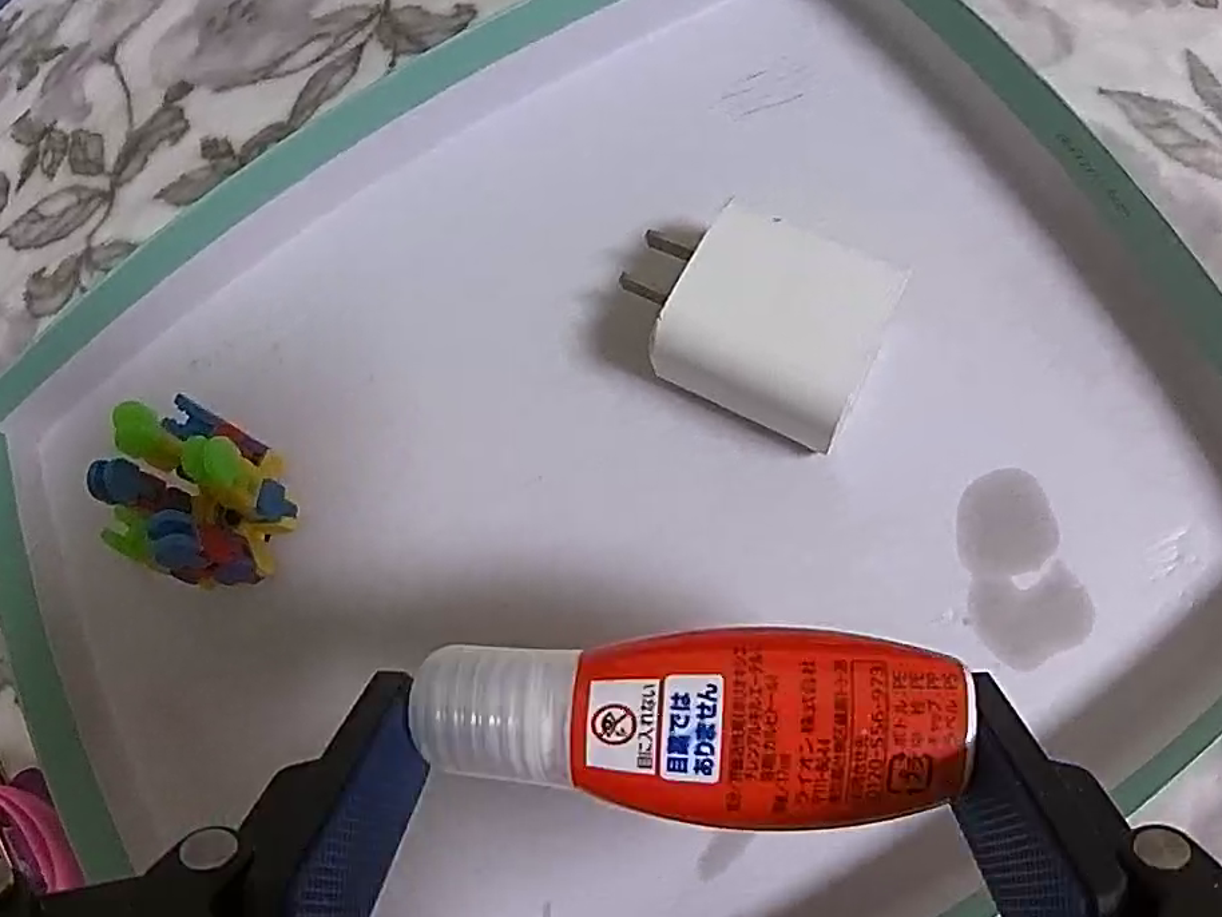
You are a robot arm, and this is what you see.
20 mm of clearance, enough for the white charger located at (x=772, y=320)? no
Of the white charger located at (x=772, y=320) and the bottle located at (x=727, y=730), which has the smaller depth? the bottle
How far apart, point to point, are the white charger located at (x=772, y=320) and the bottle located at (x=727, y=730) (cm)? 8.8 cm
